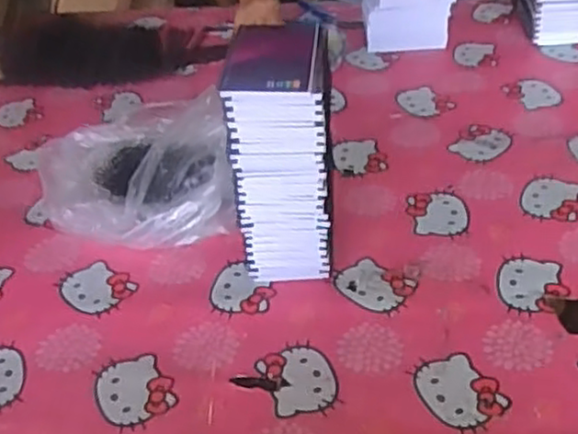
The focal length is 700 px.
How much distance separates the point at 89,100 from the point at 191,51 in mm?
196

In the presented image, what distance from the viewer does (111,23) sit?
4.388 ft

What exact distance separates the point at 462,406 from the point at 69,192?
0.524 m

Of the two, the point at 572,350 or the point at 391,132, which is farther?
the point at 391,132

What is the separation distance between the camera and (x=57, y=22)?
1286 mm

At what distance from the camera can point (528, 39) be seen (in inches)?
47.00

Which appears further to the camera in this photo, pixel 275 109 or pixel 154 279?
pixel 154 279

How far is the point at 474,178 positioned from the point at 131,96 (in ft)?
1.902

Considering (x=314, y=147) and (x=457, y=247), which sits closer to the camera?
(x=314, y=147)

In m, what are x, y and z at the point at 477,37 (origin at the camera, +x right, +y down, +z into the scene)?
(0.335, -0.319, 1.229)

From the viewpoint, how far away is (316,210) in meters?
0.720

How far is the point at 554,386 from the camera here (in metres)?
0.659

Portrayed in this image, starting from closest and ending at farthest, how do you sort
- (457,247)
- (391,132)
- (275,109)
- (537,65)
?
(275,109) < (457,247) < (391,132) < (537,65)

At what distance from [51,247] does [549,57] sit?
82.7cm

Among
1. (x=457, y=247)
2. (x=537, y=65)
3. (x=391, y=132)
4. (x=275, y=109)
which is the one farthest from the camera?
(x=537, y=65)

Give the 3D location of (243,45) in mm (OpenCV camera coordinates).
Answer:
(-44, -166, 677)

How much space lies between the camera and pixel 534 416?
635 millimetres

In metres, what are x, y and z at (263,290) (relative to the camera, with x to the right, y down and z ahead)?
(-0.029, 0.083, 0.789)

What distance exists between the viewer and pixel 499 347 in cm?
69.9

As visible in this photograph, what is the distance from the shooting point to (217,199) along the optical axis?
82.4 cm

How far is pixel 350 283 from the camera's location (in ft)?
2.576

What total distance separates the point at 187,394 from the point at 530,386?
33.3 centimetres

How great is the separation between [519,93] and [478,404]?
0.578 m
